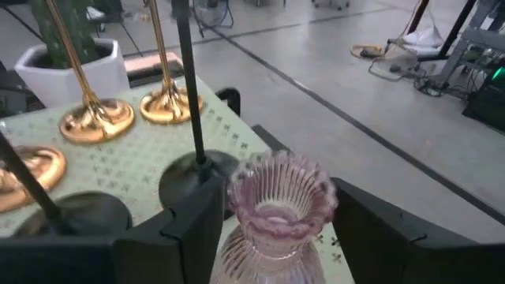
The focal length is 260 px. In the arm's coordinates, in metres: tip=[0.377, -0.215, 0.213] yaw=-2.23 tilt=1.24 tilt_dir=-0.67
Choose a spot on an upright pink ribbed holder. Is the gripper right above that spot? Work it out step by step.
Upright pink ribbed holder: at (278, 209)
Going straight down, the gripper lands at: (278, 188)
Offset right in the picture ~ -0.001 m
Offset up in the picture ~ -0.011 m
Picture right, in the arm's axes = (cos(yaw), sin(yaw)) = (cos(-2.23), sin(-2.23)) = (-0.612, -0.790)
Picture up, in the arm's axes = (-sin(yaw), cos(yaw)) = (0.790, -0.612)
Move = offset right * picture right + offset up * picture up = -0.001 * (-0.612, -0.790) + (-0.011) * (0.790, -0.612) = (-0.008, 0.008) m
New position = tip + move = (0.377, -0.215) + (-0.008, 0.008) = (0.369, -0.207) m
Length of the move = sqrt((-0.008)**2 + 0.008**2) = 0.011 m
Lined up (within 0.02 m)? 0.011 < 0.02, so yes
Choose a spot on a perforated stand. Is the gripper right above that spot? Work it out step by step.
Perforated stand: at (126, 170)
Going straight down, the gripper lands at: (278, 188)
Offset right in the picture ~ -0.111 m
Offset up in the picture ~ 0.073 m
Picture right, in the arm's axes = (cos(yaw), sin(yaw)) = (cos(-2.23), sin(-2.23)) = (-0.612, -0.790)
Picture up, in the arm's axes = (-sin(yaw), cos(yaw)) = (0.790, -0.612)
Move = offset right * picture right + offset up * picture up = -0.111 * (-0.612, -0.790) + 0.073 * (0.790, -0.612) = (0.126, 0.043) m
New position = tip + move = (0.377, -0.215) + (0.126, 0.043) = (0.503, -0.172) m
Length of the move = sqrt(0.126**2 + 0.043**2) = 0.133 m
Lined up (within 0.02 m)? 0.133 >= 0.02, so no
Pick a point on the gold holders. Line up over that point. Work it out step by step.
Gold holders: at (99, 118)
Going straight down, the gripper lands at: (278, 188)
Offset right in the picture ~ -0.152 m
Offset up in the picture ~ 0.124 m
Picture right, in the arm's axes = (cos(yaw), sin(yaw)) = (cos(-2.23), sin(-2.23)) = (-0.612, -0.790)
Picture up, in the arm's axes = (-sin(yaw), cos(yaw)) = (0.790, -0.612)
Move = offset right * picture right + offset up * picture up = -0.152 * (-0.612, -0.790) + 0.124 * (0.790, -0.612) = (0.191, 0.044) m
New position = tip + move = (0.377, -0.215) + (0.191, 0.044) = (0.568, -0.171) m
Length of the move = sqrt(0.191**2 + 0.044**2) = 0.196 m
Already lined up (within 0.02 m)? 0.196 >= 0.02, so no
